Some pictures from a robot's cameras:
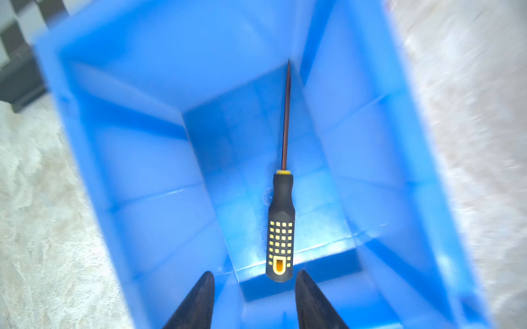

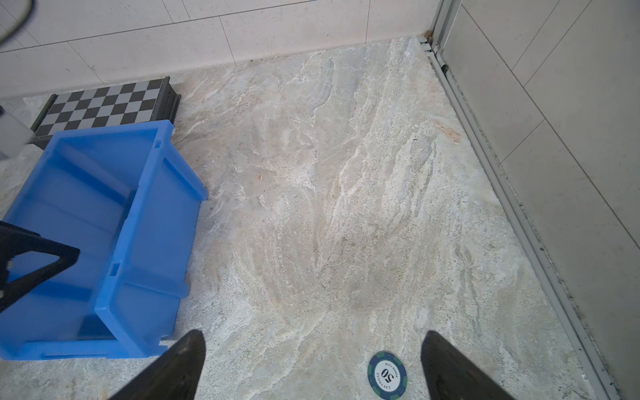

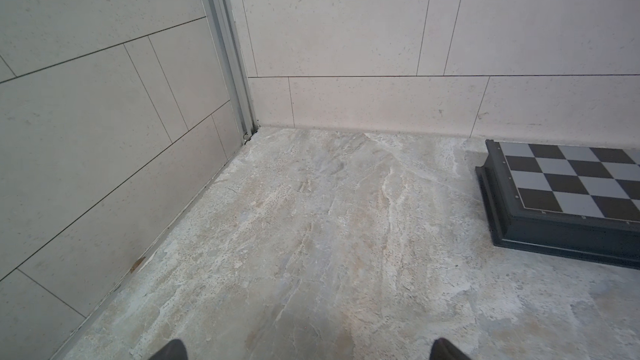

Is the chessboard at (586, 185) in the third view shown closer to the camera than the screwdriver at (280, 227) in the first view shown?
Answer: No
